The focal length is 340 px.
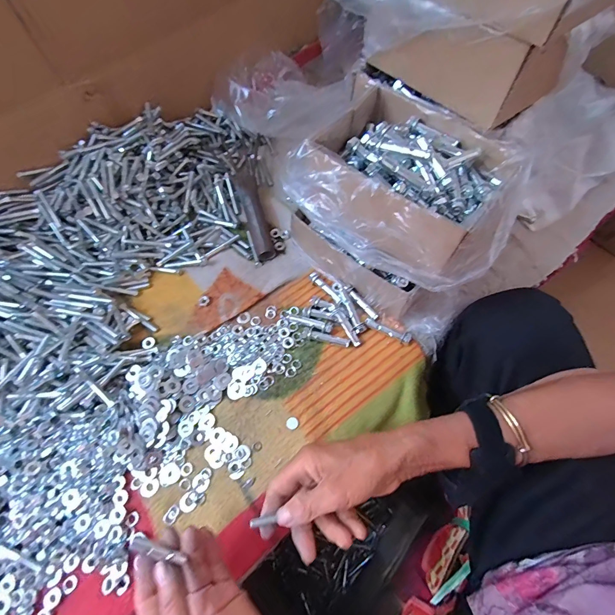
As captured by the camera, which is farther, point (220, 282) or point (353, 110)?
point (220, 282)

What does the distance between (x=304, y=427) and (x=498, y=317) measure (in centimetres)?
24.7

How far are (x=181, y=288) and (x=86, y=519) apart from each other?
0.871 feet

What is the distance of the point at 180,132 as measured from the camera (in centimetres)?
49.7

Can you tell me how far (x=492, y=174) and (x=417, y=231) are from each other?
0.418 ft

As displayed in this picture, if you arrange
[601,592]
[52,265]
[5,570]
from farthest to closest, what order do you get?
[52,265]
[5,570]
[601,592]

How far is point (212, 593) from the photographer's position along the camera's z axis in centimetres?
27.5

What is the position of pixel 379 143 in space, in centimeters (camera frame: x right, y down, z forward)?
(7.0, -15.8, 32.6)

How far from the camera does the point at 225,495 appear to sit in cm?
34.4

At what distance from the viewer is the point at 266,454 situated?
1.186ft

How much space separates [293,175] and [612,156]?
47.2cm

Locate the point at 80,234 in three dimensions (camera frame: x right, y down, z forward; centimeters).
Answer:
(-29.7, -9.6, 44.3)

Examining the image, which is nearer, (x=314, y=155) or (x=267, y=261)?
(x=314, y=155)

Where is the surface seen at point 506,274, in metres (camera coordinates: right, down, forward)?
(0.264, -0.043, 0.449)

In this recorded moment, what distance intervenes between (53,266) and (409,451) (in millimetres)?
461

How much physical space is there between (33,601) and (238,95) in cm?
64.3

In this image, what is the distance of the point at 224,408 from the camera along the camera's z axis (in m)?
0.382

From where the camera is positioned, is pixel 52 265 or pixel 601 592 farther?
pixel 52 265

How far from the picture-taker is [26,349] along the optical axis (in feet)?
1.236

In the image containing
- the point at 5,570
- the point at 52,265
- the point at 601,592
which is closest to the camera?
the point at 601,592

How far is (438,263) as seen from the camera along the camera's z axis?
0.311 m

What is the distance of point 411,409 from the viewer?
0.400 meters

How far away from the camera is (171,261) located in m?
0.457
